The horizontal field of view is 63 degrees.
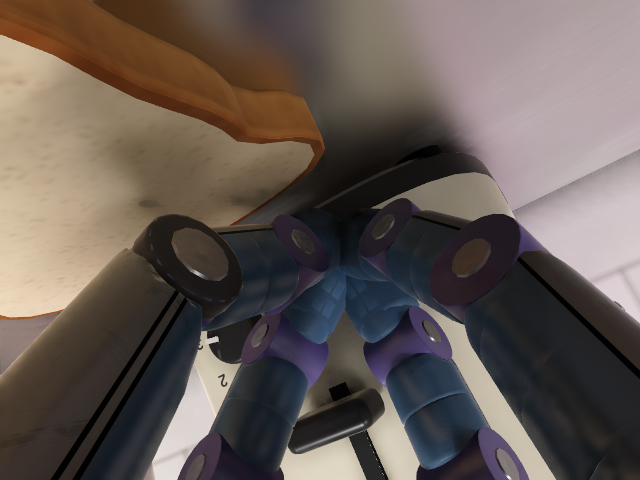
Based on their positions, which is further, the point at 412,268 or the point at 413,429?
the point at 413,429

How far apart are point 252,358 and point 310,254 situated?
0.132 ft

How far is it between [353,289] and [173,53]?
9.6 cm

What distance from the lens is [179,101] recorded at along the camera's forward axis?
0.281ft

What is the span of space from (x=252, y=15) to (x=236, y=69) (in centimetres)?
1.5

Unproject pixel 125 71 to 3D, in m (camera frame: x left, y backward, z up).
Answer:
(0.028, -0.074, 0.024)

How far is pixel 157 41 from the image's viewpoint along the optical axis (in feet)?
0.285

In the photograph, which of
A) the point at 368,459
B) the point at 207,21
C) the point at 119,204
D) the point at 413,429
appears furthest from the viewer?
the point at 368,459

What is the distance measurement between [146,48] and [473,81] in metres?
0.117

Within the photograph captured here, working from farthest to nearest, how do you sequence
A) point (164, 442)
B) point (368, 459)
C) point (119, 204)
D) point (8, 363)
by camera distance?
point (164, 442) > point (8, 363) > point (368, 459) > point (119, 204)

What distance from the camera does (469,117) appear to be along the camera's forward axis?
201 millimetres

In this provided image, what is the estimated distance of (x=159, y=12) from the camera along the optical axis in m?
0.084

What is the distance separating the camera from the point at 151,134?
9.1cm

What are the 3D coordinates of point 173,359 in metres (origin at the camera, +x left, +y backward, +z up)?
(0.022, -0.079, -0.018)

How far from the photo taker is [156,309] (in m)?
0.082

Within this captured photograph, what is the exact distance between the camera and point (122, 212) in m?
0.117

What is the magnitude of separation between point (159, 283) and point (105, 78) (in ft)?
0.108

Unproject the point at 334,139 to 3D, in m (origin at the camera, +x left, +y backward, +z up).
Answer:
(-0.005, -0.165, 0.032)

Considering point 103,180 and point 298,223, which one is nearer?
point 103,180

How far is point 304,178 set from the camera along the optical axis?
0.615 feet

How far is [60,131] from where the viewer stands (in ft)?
0.262

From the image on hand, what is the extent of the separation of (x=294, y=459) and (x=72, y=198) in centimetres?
14.8

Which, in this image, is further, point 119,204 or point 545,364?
point 119,204
